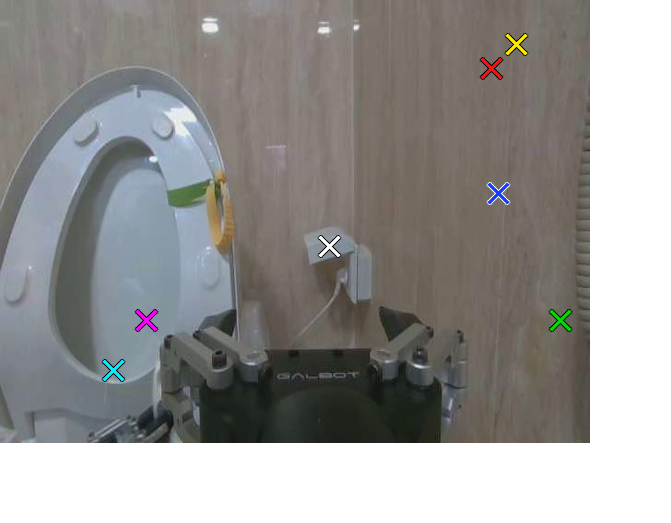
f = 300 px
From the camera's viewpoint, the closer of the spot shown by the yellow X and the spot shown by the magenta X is the spot shown by the yellow X.
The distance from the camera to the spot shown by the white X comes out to 63.8cm.
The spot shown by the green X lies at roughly 25.0cm from the camera.
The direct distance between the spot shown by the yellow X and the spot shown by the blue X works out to 11.3cm.
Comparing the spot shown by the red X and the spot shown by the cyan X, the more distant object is the spot shown by the cyan X.
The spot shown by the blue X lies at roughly 32.1cm from the camera.
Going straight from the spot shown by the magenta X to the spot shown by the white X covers 36.6cm.
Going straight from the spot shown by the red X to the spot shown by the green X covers 20.9cm.
